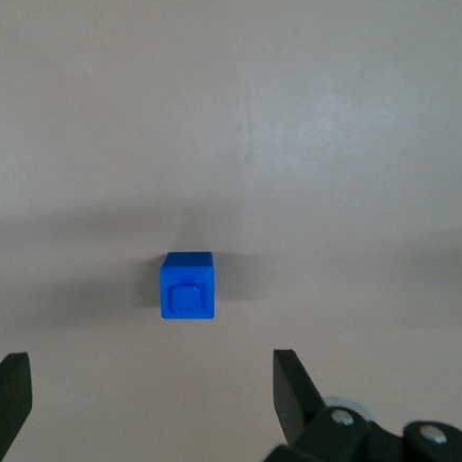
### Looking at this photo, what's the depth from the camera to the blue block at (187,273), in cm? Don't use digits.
thirty-five centimetres

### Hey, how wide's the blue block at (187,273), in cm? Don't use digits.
five centimetres

